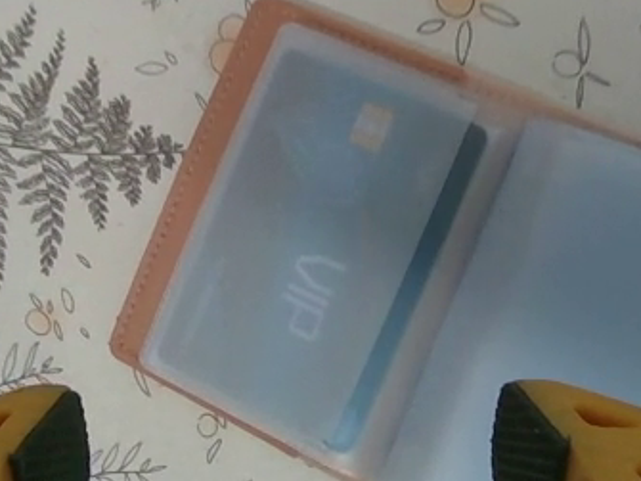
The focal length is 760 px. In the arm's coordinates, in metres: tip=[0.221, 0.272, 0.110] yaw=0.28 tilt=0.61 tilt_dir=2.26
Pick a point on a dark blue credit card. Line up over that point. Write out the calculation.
Dark blue credit card: pixel (324, 232)
Where the gripper would land: (391, 323)
Error right in the picture ≈ -0.016 m
Error up in the picture ≈ 0.021 m
Picture right, in the arm's axes = (cos(yaw), sin(yaw)) = (cos(0.28), sin(0.28)) = (0.961, 0.276)
Picture up, in the arm's axes = (-sin(yaw), cos(yaw)) = (-0.276, 0.961)
Move = error right × picture right + error up × picture up = -0.016 × (0.961, 0.276) + 0.021 × (-0.276, 0.961) = (-0.021, 0.016) m
New position = tip + move = (0.221, 0.272) + (-0.021, 0.016) = (0.200, 0.288) m
Distance to move = √((-0.021)² + 0.016²) = 0.026 m
Lined up already (within 0.02 m)? 0.026 ≥ 0.02, so no
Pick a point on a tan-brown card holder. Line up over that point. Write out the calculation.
Tan-brown card holder: pixel (245, 52)
Where the gripper would land: (391, 323)
Error right in the picture ≈ -0.037 m
Error up in the picture ≈ 0.068 m
Picture right, in the arm's axes = (cos(yaw), sin(yaw)) = (cos(0.28), sin(0.28)) = (0.961, 0.276)
Picture up, in the arm's axes = (-sin(yaw), cos(yaw)) = (-0.276, 0.961)
Move = error right × picture right + error up × picture up = -0.037 × (0.961, 0.276) + 0.068 × (-0.276, 0.961) = (-0.054, 0.055) m
New position = tip + move = (0.221, 0.272) + (-0.054, 0.055) = (0.167, 0.327) m
Distance to move = √((-0.054)² + 0.055²) = 0.077 m
Lined up already (within 0.02 m)? 0.077 ≥ 0.02, so no
